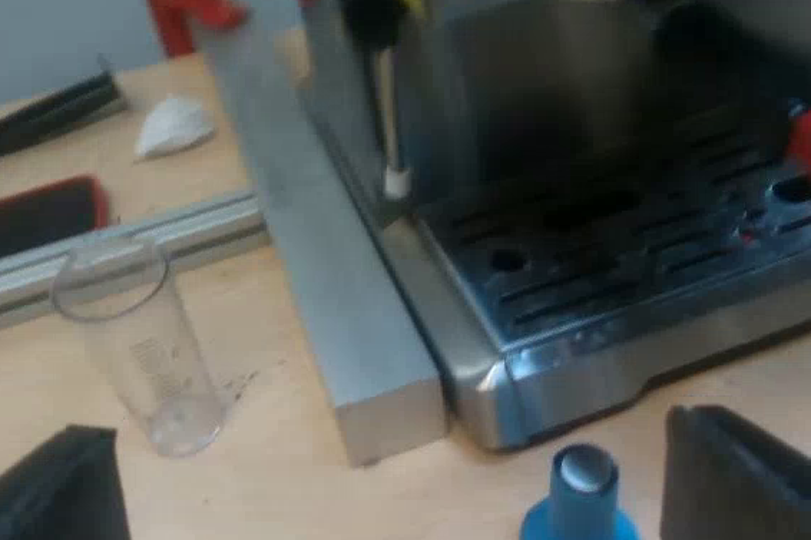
Input: If the frame were rotated by one half-turn, where would the blue tamper sit relative to the square aluminium bar, right or left?
Output: left
Input: If the blue tamper were pushed directly toward the centre of the photo, which way would it move in the image, right or left?
Output: left
Input: Is the strip of image to the left of the espresso machine at <583, 88> wider than the strip to its right?
Output: yes
